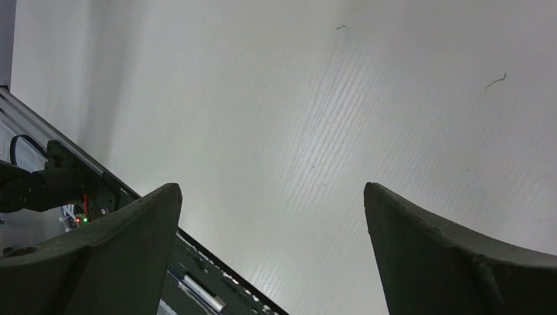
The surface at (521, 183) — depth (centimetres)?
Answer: 26 cm
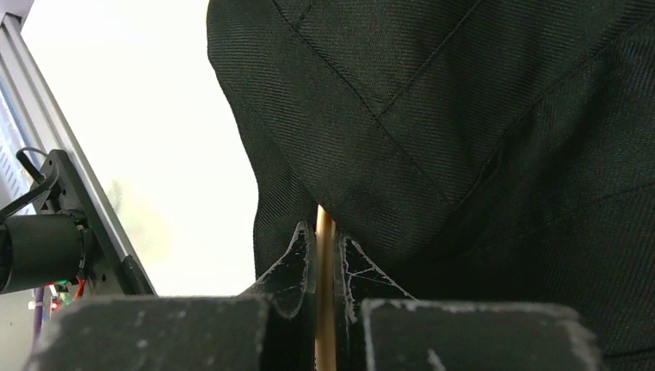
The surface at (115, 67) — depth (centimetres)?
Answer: 34 cm
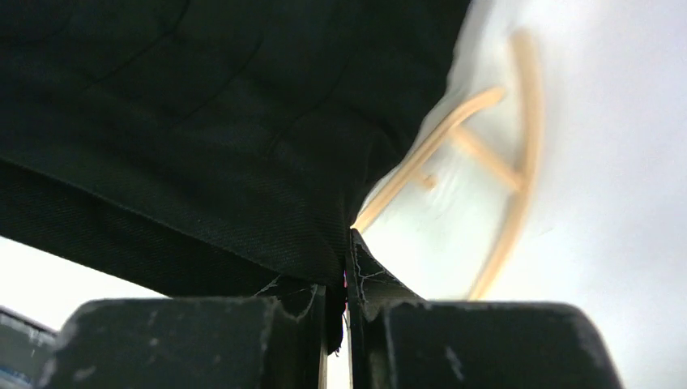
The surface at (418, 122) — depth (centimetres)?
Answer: 22 cm
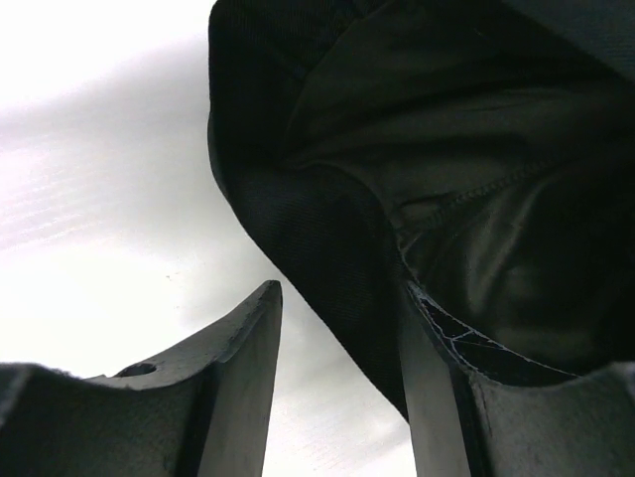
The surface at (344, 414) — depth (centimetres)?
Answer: 19 cm
